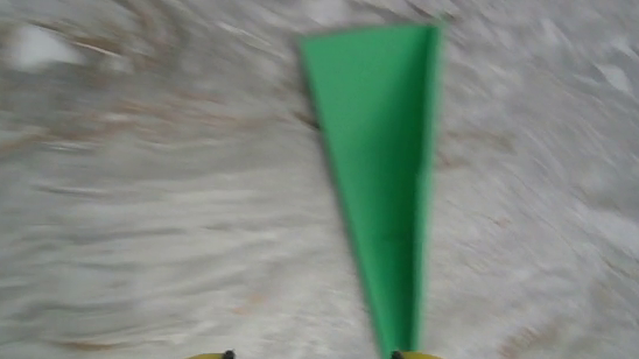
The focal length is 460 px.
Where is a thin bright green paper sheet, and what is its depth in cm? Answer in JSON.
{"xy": [374, 82], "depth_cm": 23.6}
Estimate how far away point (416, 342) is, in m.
0.22
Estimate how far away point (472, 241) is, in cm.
24.6
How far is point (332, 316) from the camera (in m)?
0.20
